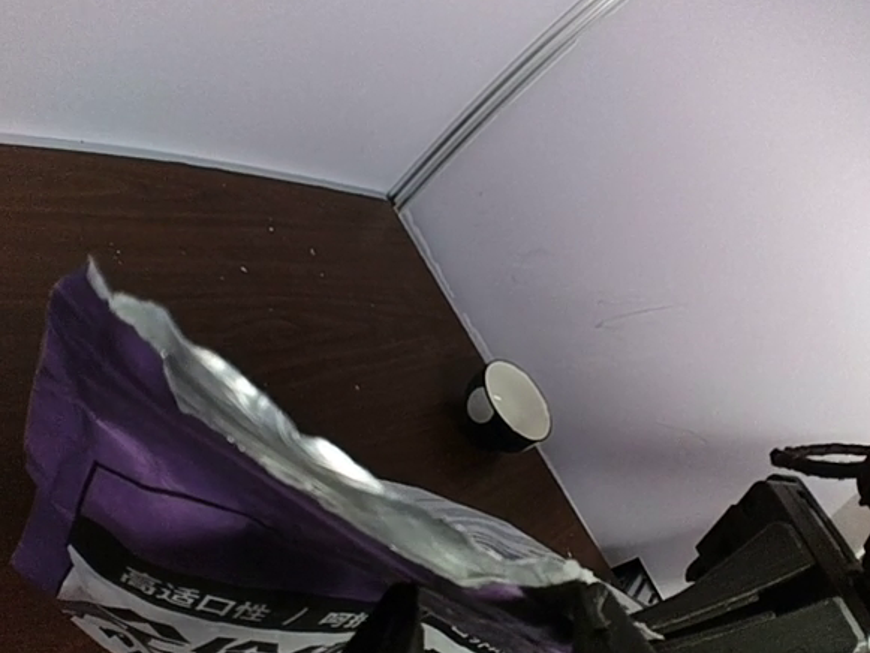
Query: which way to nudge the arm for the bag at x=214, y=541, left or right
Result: Left, I think.
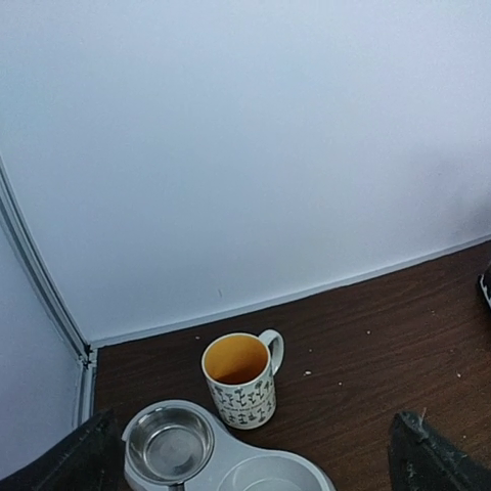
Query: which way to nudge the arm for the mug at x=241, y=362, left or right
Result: Left, I think.
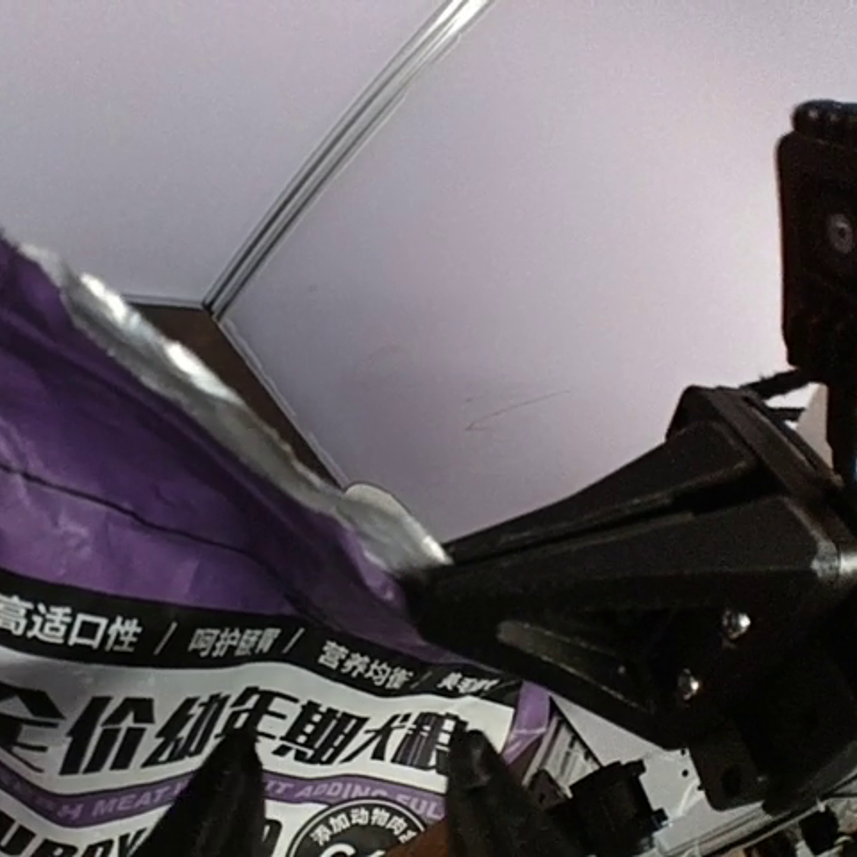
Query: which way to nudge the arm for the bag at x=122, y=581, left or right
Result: Left, I think.
